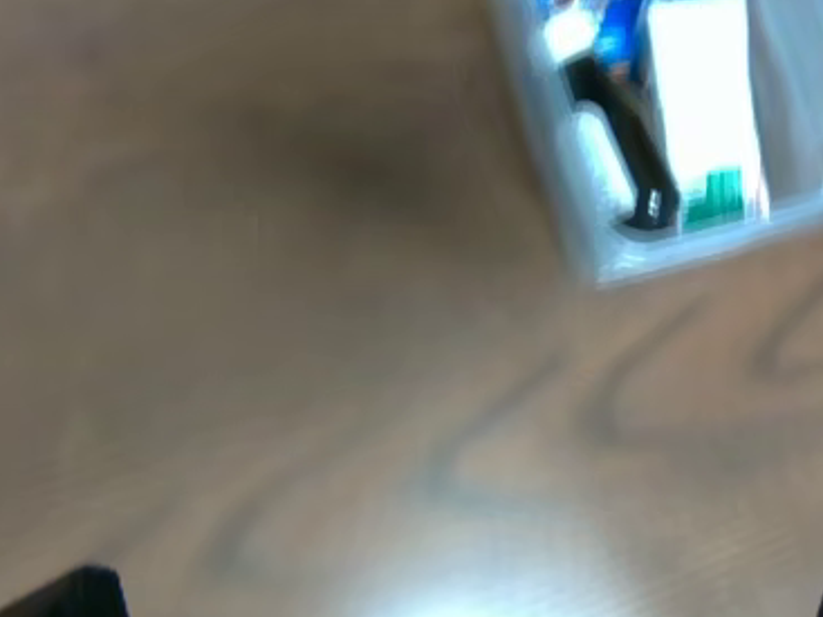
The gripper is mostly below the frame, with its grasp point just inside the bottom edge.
TCP to the container at pixel (x=821, y=151) along tool axis: 28.9 cm.
hand lateral shift for the container at pixel (x=821, y=151): Right: 17.8 cm.
